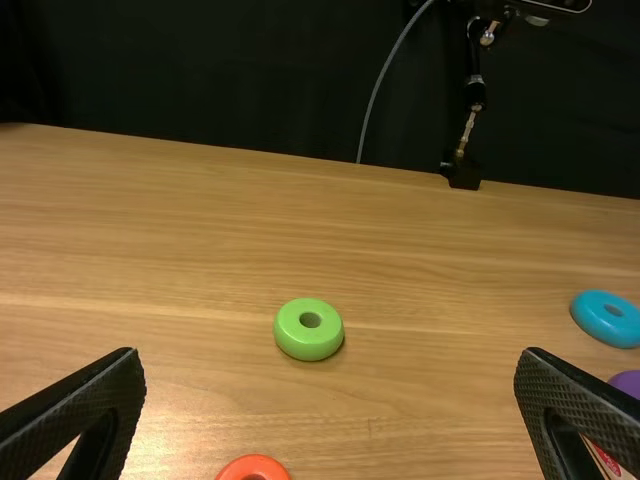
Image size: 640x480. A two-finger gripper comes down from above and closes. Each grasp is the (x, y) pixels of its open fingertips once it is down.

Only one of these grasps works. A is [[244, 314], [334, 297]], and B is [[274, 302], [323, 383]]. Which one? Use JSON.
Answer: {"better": "B", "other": "slips"}

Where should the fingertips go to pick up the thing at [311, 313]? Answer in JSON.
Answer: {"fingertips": [[259, 327], [355, 344]]}

